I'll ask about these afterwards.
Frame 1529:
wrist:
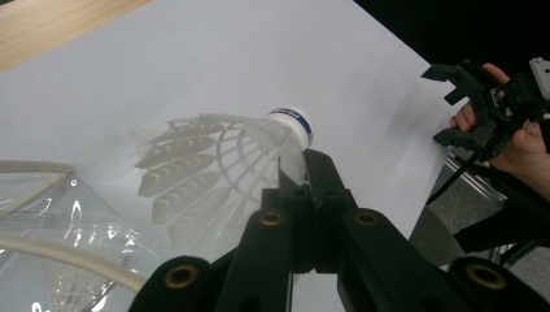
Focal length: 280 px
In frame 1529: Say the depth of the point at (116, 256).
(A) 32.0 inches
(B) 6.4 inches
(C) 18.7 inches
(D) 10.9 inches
D
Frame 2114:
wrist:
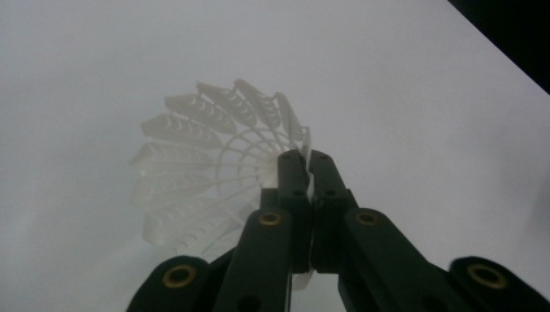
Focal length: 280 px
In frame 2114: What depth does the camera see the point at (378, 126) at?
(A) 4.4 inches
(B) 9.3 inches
B
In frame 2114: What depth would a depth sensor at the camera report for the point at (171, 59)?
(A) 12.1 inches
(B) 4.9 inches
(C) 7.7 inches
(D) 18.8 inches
C
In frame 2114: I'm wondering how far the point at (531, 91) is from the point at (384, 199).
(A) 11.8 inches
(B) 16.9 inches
A
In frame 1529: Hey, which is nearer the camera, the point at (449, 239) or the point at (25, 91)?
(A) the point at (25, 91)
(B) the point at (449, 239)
A
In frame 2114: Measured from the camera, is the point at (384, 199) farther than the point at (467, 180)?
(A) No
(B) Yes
A
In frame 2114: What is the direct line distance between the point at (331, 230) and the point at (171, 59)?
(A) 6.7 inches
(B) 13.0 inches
A
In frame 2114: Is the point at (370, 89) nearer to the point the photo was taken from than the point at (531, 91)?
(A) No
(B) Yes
B
